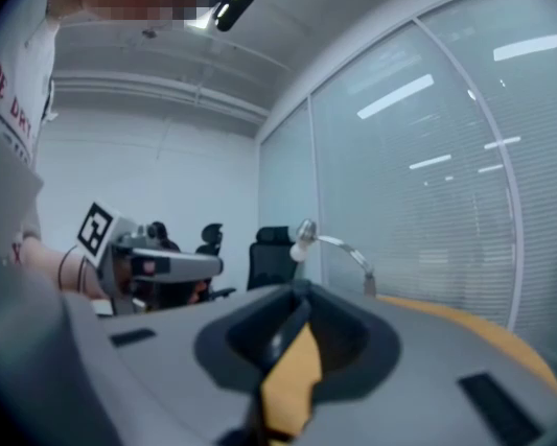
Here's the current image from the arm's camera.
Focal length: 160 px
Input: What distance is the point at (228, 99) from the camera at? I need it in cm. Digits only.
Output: 171.2
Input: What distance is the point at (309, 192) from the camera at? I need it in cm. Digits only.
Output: 122.4
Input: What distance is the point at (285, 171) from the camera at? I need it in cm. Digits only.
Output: 154.4
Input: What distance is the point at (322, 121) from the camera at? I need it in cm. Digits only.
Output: 109.3
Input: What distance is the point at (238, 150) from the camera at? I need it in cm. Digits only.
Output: 225.4
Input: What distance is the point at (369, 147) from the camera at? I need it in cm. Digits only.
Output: 76.0
